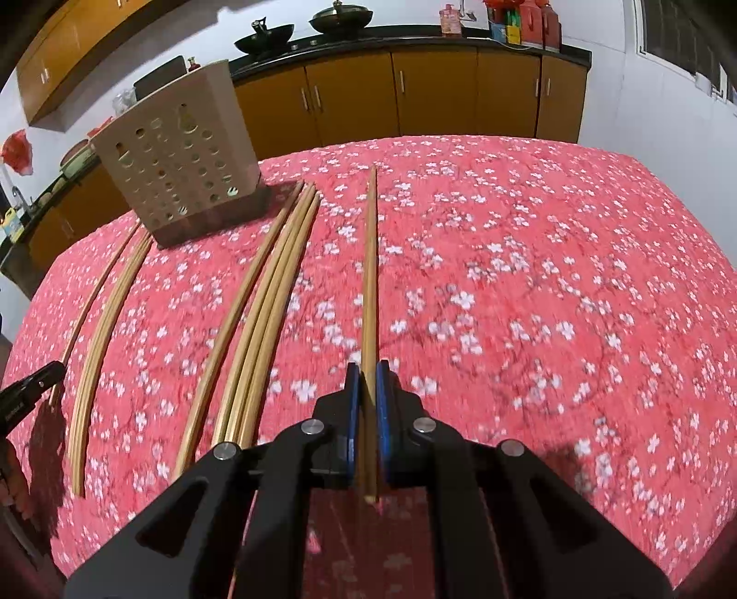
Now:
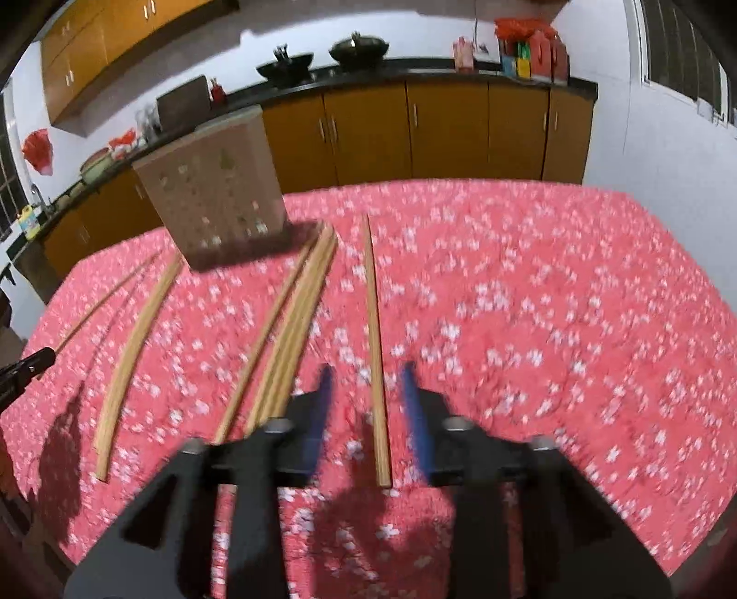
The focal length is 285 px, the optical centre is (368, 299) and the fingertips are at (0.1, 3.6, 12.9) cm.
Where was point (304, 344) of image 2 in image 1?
[281, 324]
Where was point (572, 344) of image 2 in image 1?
[604, 314]
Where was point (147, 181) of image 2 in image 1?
[103, 154]
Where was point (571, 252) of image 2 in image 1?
[587, 210]
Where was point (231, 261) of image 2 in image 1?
[201, 233]
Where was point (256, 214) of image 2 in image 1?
[225, 177]
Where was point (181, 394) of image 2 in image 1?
[144, 393]
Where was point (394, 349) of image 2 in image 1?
[393, 324]
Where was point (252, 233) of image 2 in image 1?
[221, 198]
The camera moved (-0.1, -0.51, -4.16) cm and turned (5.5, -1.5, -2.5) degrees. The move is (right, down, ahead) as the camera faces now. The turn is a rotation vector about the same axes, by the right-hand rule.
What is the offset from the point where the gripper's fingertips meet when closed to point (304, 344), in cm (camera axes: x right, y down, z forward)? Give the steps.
Match in image 1: (281, 324)
Lens distortion: too large to triangulate
Estimated depth ≈ 19.7 cm
Right of the camera = (x - centre x) · depth / focal length = (304 - 368) · 19.7 / 285 = -4.4 cm
Down from the camera = (y - centre y) · depth / focal length = (344 - 299) · 19.7 / 285 = 3.1 cm
Offset = (right, down, depth) - fingertips = (-4.4, 3.1, 19.7) - (0.1, 3.6, 12.9) = (-4.5, -0.5, 6.8) cm
If I closed now, would that point be between the fingertips? no
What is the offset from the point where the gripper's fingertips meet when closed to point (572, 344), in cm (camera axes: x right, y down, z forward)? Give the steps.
Match in image 1: (604, 314)
Lens distortion: too large to triangulate
Estimated depth ≈ 16.6 cm
Right of the camera ≈ 14.8 cm
Down from the camera ≈ 3.3 cm
Offset = (right, down, depth) - fingertips = (14.8, 3.3, 16.6) - (0.1, 3.6, 12.9) = (14.7, -0.3, 3.7) cm
If I closed now, would that point be between the fingertips? no
